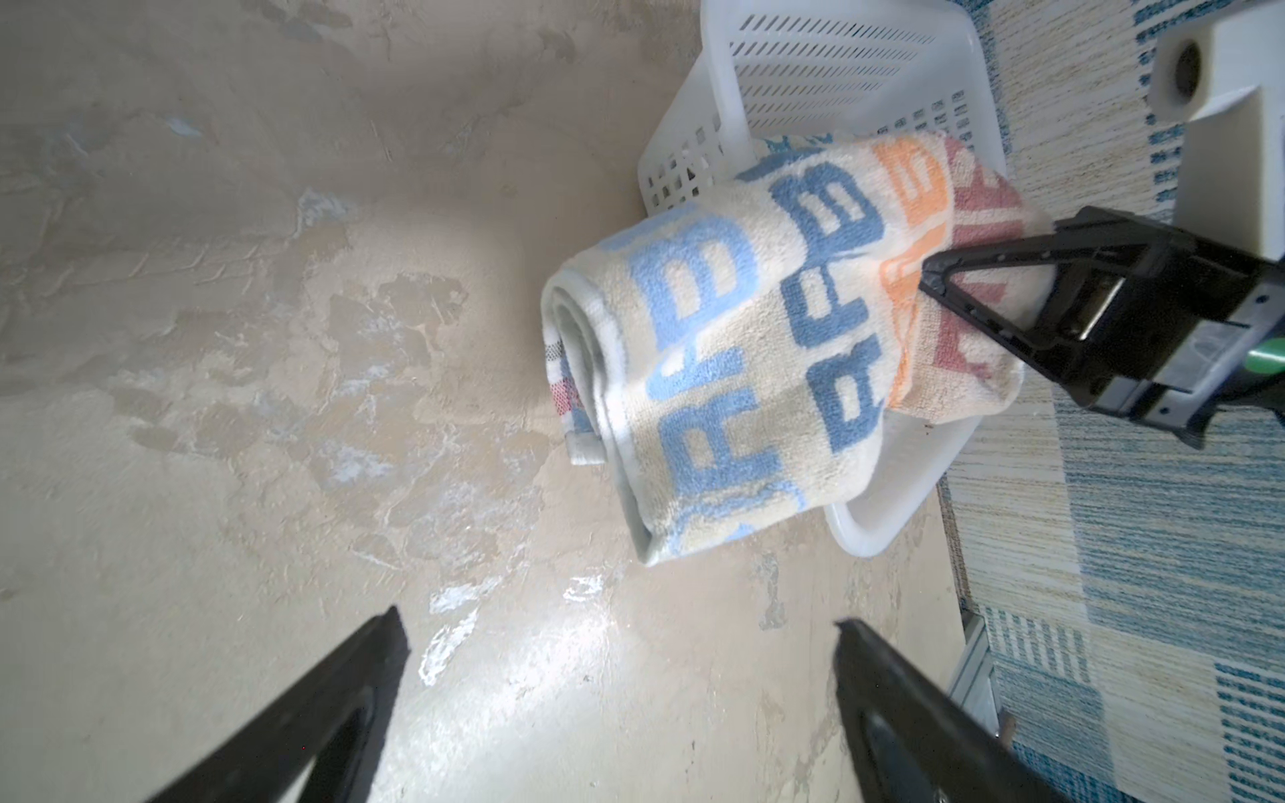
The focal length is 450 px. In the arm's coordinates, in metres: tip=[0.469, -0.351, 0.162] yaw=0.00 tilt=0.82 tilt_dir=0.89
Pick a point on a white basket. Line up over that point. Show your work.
White basket: at (818, 65)
Where the gripper would land: (442, 543)
Offset right in the image ~ 0.208 m
Offset up in the image ~ 0.278 m
Image right, in the arm's axes = (cos(yaw), sin(yaw)) = (cos(0.00), sin(0.00)) = (1.000, 0.000)
Image up, in the arm's axes = (-sin(yaw), cos(yaw)) = (0.000, 1.000)
Move = offset right * image right + offset up * image up = 0.208 * (1.000, 0.000) + 0.278 * (0.000, 1.000) = (0.208, 0.278) m
Target = tip + move = (0.469, -0.351) + (0.208, 0.278) = (0.677, -0.073) m
Distance to move = sqrt(0.208**2 + 0.278**2) = 0.347 m
Lined up before moving (within 0.02 m)? 0.347 >= 0.02, so no
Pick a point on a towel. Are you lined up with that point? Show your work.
Towel: at (743, 327)
Where the gripper would land: (442, 543)
Offset right in the image ~ 0.088 m
Offset up in the image ~ 0.086 m
Image right, in the arm's axes = (cos(yaw), sin(yaw)) = (cos(0.00), sin(0.00)) = (1.000, 0.000)
Image up, in the arm's axes = (-sin(yaw), cos(yaw)) = (0.000, 1.000)
Move = offset right * image right + offset up * image up = 0.088 * (1.000, 0.000) + 0.086 * (0.000, 1.000) = (0.088, 0.086) m
Target = tip + move = (0.469, -0.351) + (0.088, 0.086) = (0.557, -0.265) m
Distance to move = sqrt(0.088**2 + 0.086**2) = 0.123 m
Lined up (within 0.02 m)? 0.123 >= 0.02, so no
